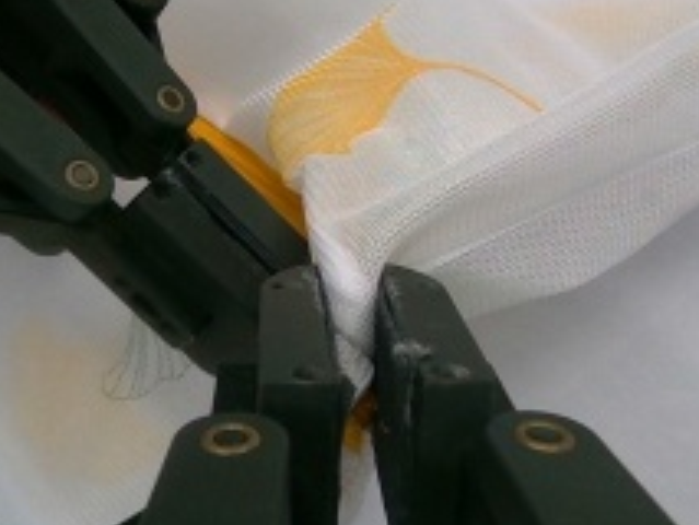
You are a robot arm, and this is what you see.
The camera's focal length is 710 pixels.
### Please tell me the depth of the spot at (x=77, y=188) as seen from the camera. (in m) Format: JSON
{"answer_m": 0.102}

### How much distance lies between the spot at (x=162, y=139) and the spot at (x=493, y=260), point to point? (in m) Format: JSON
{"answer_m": 0.060}

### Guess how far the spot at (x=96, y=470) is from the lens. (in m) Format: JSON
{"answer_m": 0.165}

